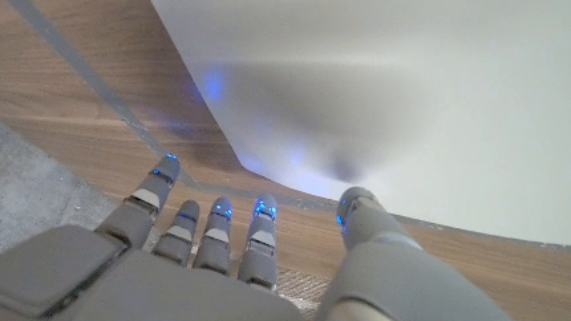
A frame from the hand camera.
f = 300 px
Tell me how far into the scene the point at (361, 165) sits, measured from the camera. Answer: Around 18.3 cm.
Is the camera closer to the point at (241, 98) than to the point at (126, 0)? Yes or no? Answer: no
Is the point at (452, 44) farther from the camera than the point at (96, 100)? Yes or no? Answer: no
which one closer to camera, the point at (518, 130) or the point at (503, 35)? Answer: The point at (503, 35).
